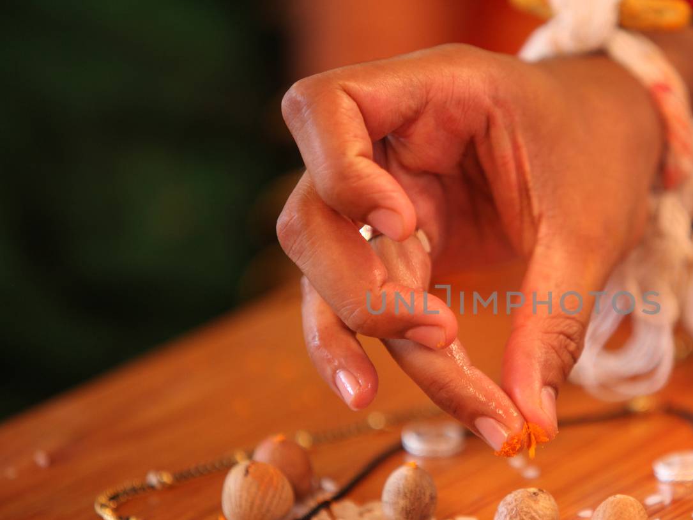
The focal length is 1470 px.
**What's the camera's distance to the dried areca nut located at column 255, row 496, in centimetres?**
46.4 cm

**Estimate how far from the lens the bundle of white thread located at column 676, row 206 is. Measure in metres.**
0.551 m

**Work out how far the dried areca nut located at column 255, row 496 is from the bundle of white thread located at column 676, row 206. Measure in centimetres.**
19.3 cm

